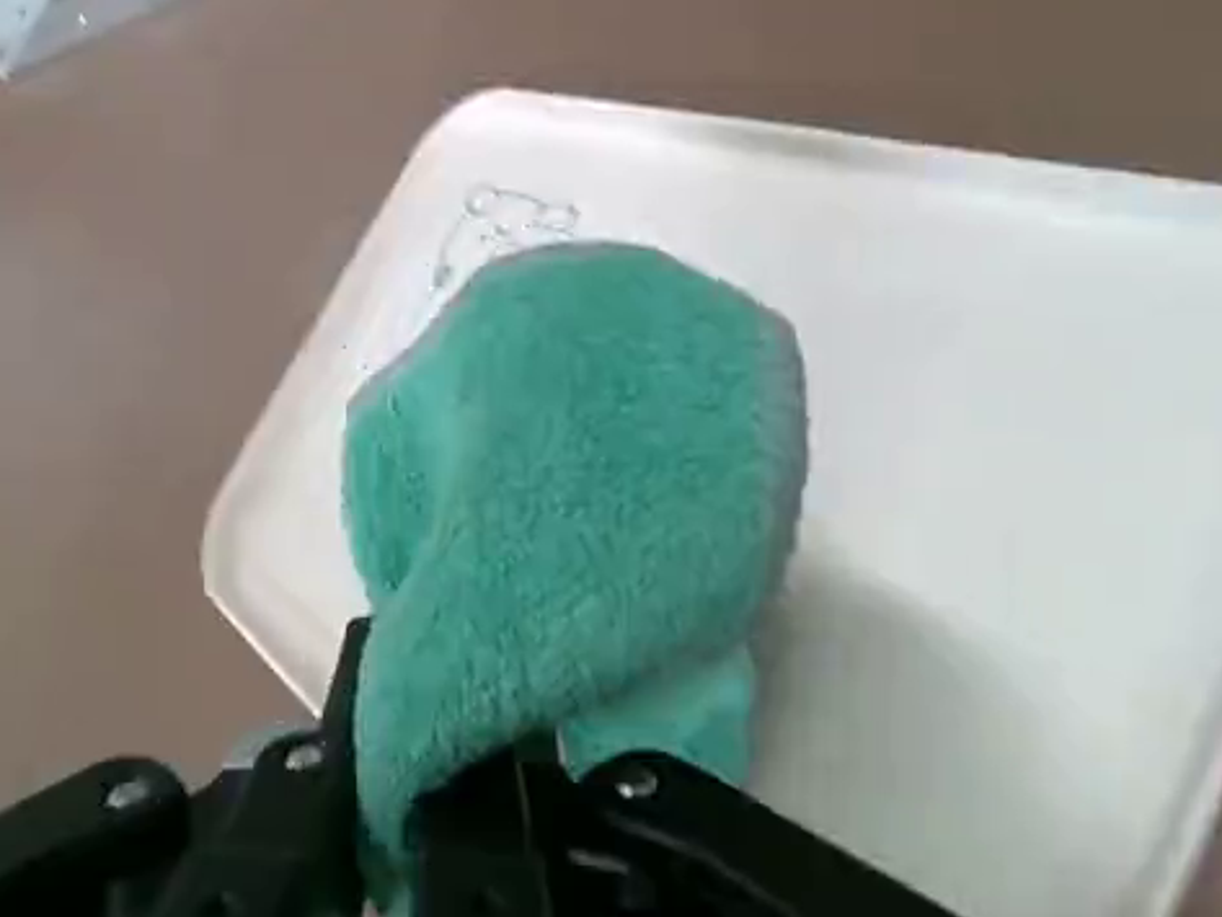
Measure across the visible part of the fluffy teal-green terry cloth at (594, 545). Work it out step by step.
Actual size ≈ 5.5 cm
Edges: (354, 557), (790, 536)
Size in pixels = √((790 - 354)² + (557 - 536)²) = 437 px
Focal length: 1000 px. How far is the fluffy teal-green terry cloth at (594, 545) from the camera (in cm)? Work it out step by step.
Depth = focal length · actual size / size in pixels = 1000 · 5.5 / 437 = 12.6 cm
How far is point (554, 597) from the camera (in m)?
0.11
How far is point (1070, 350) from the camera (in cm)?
22.2
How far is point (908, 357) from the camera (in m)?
0.25
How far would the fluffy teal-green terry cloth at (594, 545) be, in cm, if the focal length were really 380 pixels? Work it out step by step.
Depth = focal length · actual size / size in pixels = 380 · 5.5 / 437 = 4.8 cm
